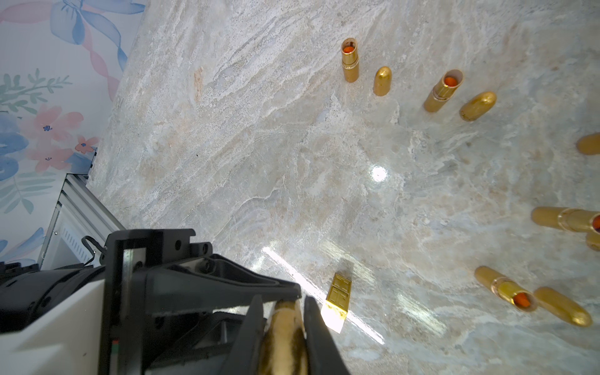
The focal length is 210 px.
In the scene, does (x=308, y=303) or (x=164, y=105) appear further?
(x=164, y=105)

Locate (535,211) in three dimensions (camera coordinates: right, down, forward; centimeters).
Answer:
(24.7, 2.2, 20.8)

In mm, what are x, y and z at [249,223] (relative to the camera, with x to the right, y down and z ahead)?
(-58, 51, 323)

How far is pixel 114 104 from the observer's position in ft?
1.460

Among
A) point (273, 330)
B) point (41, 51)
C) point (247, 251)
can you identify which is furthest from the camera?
point (41, 51)

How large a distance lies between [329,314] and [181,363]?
145mm

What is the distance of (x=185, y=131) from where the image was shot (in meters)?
0.373

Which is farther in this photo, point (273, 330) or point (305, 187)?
point (305, 187)

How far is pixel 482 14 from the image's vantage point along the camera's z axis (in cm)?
23.0

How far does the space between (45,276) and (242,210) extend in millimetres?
211

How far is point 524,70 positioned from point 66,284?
1.395 feet

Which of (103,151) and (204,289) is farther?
(103,151)

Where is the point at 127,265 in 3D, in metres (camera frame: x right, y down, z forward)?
(-0.087, 0.039, 0.114)

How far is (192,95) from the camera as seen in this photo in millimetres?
369

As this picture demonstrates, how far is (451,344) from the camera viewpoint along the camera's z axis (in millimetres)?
232

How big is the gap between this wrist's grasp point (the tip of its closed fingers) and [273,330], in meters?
0.018

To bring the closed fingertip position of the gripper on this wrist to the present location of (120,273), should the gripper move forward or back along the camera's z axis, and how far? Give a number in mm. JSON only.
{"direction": "forward", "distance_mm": 18}

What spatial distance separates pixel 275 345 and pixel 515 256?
0.279 metres

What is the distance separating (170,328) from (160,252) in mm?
43

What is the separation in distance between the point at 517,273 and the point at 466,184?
0.314ft

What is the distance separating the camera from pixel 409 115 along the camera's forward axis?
252 millimetres

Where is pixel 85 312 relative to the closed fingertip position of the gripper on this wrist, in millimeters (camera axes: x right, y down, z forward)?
(-92, 3, 0)

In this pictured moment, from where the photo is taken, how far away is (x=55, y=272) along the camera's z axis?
143 mm

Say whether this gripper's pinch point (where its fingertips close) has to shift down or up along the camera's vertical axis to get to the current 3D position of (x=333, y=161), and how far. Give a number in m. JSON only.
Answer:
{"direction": "up", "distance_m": 0.083}

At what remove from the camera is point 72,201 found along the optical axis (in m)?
0.483

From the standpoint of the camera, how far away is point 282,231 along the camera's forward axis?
0.304 metres

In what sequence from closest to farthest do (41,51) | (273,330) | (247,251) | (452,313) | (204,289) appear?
1. (273,330)
2. (204,289)
3. (452,313)
4. (247,251)
5. (41,51)
